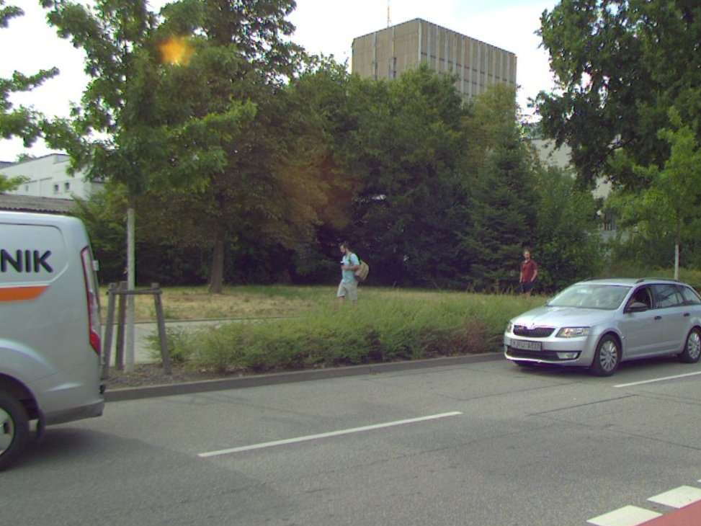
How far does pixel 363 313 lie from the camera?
38.9 ft

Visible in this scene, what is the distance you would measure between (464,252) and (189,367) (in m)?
23.3

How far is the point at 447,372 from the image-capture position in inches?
421

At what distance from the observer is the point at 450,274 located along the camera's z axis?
32.8 m

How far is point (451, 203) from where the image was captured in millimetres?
33092

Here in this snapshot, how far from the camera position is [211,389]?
9323mm

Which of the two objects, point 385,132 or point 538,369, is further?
point 385,132

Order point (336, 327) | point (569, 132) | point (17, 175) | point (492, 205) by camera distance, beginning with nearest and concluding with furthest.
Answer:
point (336, 327) < point (17, 175) < point (492, 205) < point (569, 132)

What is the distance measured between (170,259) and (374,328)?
2047 centimetres

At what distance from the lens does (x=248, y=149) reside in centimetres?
2125

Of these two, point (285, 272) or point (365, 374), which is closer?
point (365, 374)

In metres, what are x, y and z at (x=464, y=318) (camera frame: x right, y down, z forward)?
(2.10, 0.98, 13.01)

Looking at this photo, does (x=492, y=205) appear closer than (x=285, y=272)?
Yes

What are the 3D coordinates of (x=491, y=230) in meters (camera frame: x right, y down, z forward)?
(5.97, -1.33, 29.69)

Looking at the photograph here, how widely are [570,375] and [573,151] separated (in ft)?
96.3

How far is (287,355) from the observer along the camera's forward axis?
10.6 meters

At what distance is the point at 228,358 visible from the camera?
10068mm

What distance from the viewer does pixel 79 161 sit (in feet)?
29.7

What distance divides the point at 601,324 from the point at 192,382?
589 cm

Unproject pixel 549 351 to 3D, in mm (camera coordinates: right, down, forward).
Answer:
(2994, 1276, 10531)

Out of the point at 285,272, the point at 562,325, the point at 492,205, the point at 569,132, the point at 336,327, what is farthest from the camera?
the point at 569,132

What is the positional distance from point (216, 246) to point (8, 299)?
1806 cm

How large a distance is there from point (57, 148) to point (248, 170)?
12.1 meters
